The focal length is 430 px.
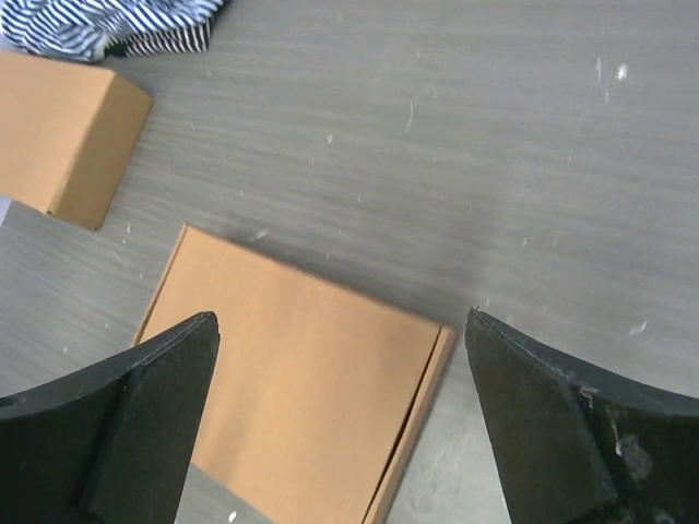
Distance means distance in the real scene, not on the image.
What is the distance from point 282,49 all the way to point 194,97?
0.407 feet

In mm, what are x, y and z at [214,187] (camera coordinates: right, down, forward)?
(-145, -90, 482)

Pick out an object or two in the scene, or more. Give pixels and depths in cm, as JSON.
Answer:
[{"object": "box", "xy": [295, 382], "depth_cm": 33.3}, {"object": "carton", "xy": [66, 131], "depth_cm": 49.8}]

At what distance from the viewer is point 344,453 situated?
1.014 ft

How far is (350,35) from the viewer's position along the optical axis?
45.7cm

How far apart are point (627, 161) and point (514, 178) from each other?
0.276ft

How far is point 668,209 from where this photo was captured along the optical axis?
32.0cm

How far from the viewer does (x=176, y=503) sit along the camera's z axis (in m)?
0.115

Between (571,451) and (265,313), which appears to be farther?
(265,313)

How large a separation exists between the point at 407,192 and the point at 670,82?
0.223 m

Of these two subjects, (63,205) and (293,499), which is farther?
(63,205)

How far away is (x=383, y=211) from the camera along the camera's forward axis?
15.85 inches

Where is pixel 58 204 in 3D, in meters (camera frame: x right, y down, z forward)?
(-0.324, -0.071, 0.482)

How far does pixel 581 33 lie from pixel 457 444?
1.201 feet

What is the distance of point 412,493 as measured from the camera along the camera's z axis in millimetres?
345

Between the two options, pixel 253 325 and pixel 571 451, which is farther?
pixel 253 325

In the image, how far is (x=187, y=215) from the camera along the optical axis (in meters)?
0.489

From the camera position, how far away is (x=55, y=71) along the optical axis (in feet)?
1.748
